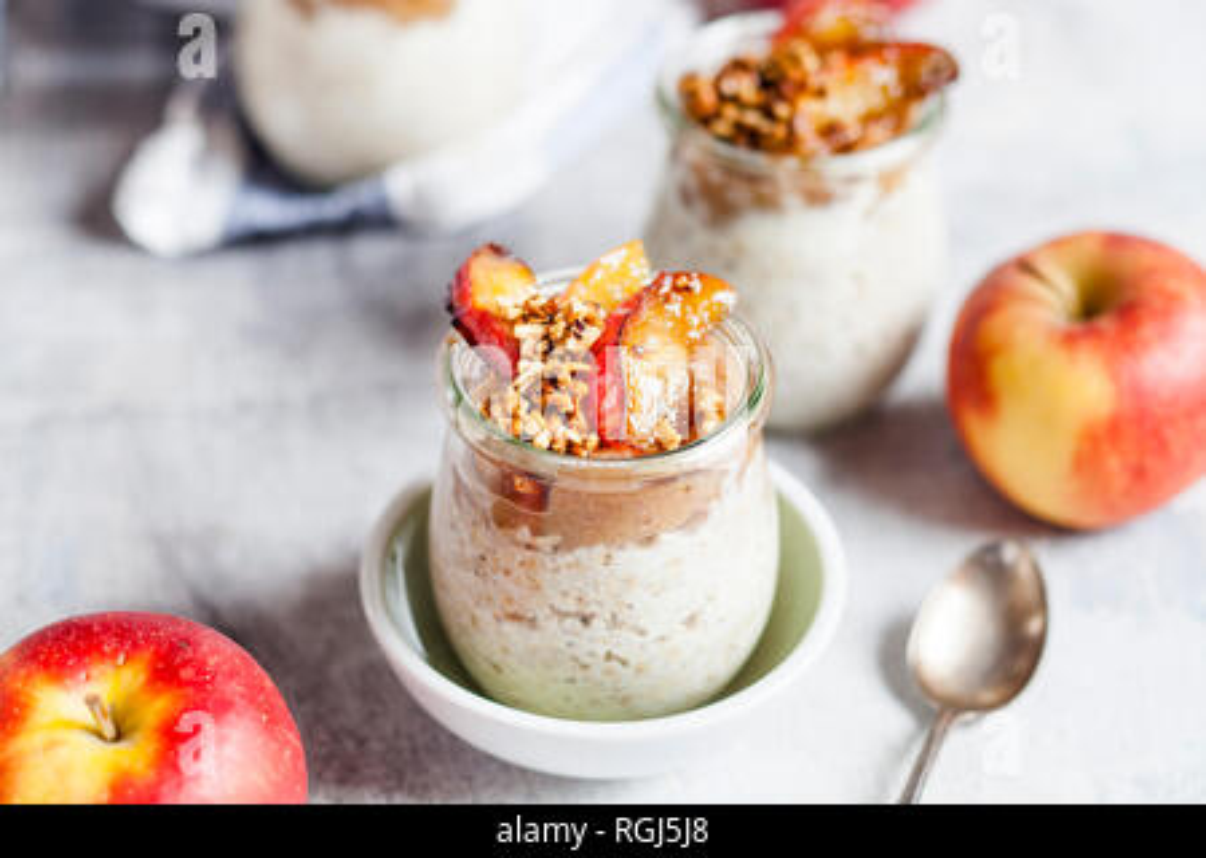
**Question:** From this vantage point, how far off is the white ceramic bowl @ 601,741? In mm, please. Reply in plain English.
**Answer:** Somewhere near 453mm.

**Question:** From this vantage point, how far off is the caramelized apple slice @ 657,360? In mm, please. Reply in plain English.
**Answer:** Somewhere near 449mm.

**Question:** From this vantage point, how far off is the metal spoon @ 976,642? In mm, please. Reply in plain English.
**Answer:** Somewhere near 523mm.

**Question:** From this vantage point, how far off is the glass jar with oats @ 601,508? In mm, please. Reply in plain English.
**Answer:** Somewhere near 443mm.

